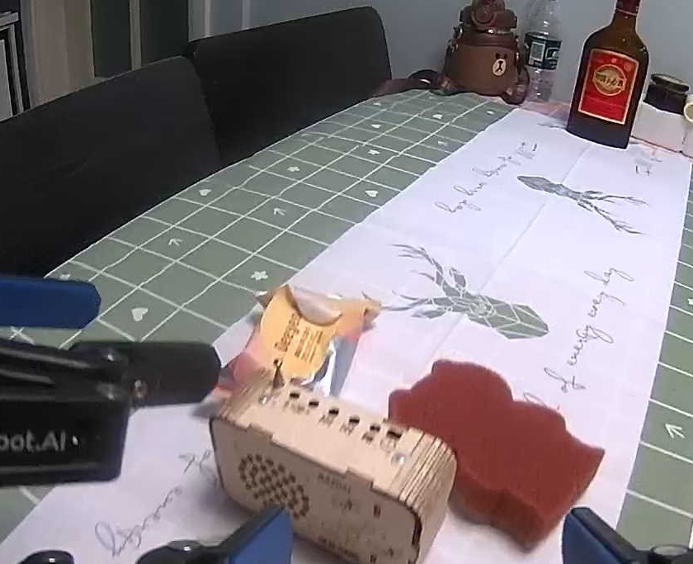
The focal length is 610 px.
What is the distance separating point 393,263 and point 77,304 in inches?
13.46

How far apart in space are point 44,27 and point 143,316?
1663 millimetres

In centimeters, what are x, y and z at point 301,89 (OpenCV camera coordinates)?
(-6.6, -26.3, 81.8)

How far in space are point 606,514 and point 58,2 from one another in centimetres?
199.3

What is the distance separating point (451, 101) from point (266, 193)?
17.27 inches

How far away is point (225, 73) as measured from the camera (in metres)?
0.719

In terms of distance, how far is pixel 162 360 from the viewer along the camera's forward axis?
0.545ft

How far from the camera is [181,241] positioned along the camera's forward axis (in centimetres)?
55.3

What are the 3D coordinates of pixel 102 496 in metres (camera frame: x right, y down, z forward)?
(-0.144, 0.117, 0.321)

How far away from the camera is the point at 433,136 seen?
0.800 meters

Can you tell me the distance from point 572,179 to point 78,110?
56.4 centimetres

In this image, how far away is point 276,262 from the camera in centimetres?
52.9

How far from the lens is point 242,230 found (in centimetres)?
56.9

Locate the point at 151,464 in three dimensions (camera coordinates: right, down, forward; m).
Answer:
(-0.118, 0.103, 0.342)

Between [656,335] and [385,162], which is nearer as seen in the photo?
[656,335]

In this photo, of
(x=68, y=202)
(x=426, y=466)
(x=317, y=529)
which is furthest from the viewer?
(x=68, y=202)

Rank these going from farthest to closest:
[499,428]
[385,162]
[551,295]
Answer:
[385,162] > [551,295] > [499,428]

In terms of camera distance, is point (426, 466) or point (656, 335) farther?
point (656, 335)

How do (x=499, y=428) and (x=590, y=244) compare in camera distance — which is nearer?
(x=499, y=428)

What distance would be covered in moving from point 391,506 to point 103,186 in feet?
1.513

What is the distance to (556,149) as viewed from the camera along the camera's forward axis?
79.5cm

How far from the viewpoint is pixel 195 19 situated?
51.73 inches

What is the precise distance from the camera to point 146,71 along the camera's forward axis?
2.022 ft
